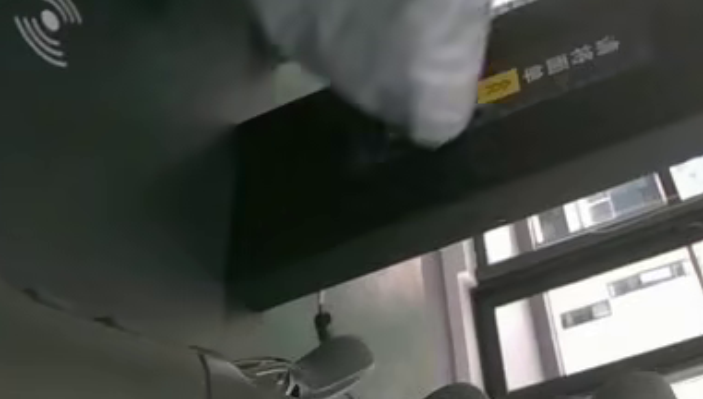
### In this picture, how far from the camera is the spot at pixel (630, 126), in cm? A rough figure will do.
Looks like 44 centimeters.

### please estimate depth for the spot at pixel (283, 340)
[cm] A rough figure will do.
Roughly 57 centimeters from the viewpoint.

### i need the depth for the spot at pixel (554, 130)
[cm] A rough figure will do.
It's about 46 centimeters away.

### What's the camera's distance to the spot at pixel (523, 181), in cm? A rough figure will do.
The depth is 46 centimeters.

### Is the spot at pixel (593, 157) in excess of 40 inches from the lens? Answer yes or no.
No.

